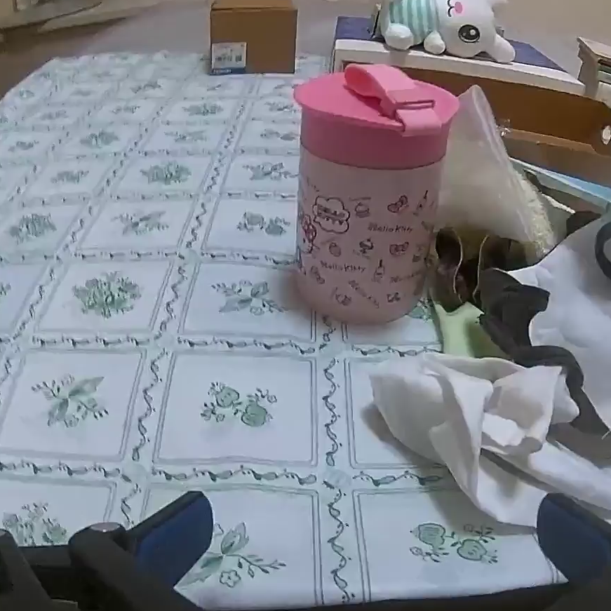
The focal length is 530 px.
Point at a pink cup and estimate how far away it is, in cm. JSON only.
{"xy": [375, 127], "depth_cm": 23.1}
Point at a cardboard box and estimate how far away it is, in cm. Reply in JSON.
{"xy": [250, 29], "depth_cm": 59.2}
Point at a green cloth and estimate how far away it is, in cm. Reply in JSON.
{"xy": [461, 333], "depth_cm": 31.5}
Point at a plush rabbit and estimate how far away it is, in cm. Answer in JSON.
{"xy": [453, 16], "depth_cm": 57.0}
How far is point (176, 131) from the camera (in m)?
0.486
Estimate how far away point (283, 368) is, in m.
0.290
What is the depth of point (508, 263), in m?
0.305
